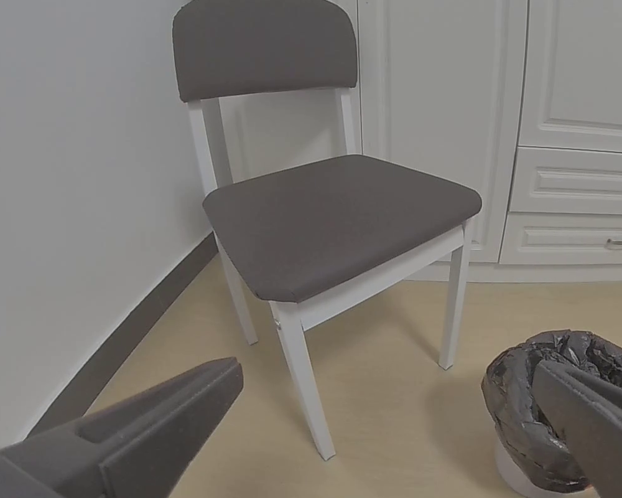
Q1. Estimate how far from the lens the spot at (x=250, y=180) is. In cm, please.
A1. 63.1 cm.

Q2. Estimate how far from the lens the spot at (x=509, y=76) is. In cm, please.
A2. 58.4 cm.

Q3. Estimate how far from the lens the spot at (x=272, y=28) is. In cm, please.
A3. 53.9 cm.

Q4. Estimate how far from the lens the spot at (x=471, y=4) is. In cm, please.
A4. 52.7 cm.

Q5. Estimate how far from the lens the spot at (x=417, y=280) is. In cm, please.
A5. 98.5 cm.

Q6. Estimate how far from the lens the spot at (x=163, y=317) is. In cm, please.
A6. 98.5 cm.

